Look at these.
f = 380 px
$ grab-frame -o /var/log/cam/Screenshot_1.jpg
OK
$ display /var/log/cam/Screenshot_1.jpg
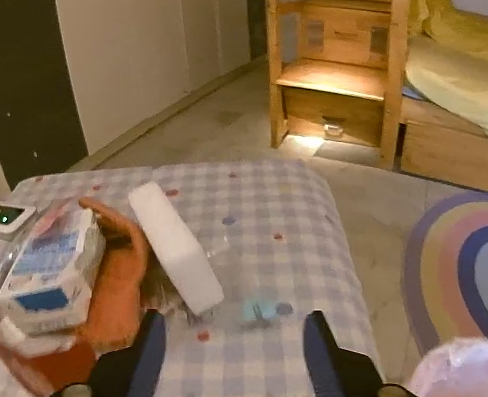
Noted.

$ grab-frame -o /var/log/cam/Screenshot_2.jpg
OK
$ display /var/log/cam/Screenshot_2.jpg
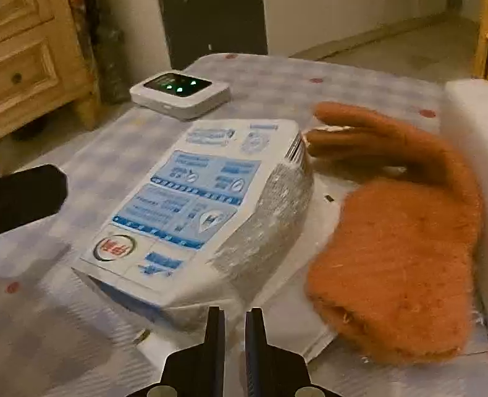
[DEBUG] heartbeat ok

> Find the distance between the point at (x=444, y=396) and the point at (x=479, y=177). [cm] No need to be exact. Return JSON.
{"value_cm": 10}
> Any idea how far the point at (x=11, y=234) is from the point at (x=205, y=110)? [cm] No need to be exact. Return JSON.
{"value_cm": 19}
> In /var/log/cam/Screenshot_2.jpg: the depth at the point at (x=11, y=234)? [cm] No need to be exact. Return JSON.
{"value_cm": 24}
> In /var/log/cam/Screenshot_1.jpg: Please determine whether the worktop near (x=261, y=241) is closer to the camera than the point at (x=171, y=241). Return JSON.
{"value": false}
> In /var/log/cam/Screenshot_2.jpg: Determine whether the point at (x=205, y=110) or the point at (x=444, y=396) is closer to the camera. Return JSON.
{"value": "point at (x=444, y=396)"}
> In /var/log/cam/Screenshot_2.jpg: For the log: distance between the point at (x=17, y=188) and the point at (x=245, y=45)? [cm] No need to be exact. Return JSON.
{"value_cm": 123}
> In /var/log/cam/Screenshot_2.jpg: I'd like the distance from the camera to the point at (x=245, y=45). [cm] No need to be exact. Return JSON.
{"value_cm": 123}
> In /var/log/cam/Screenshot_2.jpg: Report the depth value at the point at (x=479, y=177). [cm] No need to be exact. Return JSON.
{"value_cm": 14}
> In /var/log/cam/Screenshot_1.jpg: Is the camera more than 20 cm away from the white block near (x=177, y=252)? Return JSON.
{"value": true}
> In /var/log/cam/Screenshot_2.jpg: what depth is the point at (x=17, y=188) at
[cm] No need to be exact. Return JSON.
{"value_cm": 11}
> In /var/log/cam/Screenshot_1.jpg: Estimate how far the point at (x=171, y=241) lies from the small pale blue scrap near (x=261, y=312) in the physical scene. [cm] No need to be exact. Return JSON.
{"value_cm": 10}
